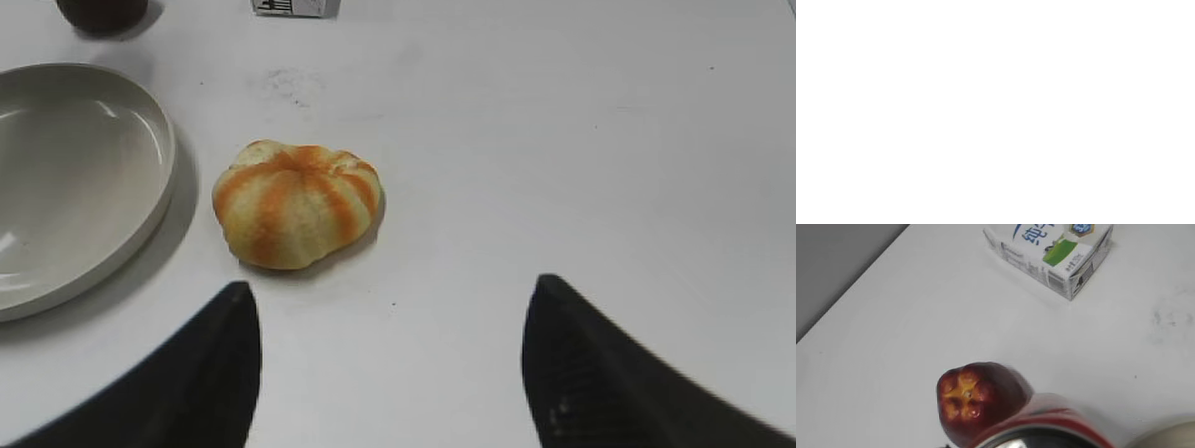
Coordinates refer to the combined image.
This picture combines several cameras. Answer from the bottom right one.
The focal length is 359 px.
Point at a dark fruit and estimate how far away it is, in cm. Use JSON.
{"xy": [972, 399], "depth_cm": 26.6}
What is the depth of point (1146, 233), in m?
0.34
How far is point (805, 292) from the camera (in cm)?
34.6
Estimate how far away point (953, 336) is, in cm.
33.5
